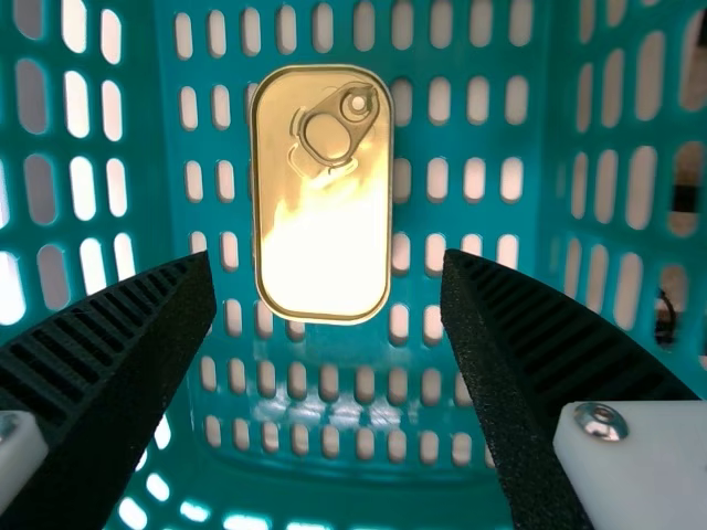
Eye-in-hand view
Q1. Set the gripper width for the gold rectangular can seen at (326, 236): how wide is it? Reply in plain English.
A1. The real width of the gold rectangular can seen at (326, 236) is roughly 5.9 cm.

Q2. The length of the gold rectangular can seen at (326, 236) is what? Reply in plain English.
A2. The length of the gold rectangular can seen at (326, 236) is about 10.6 cm.

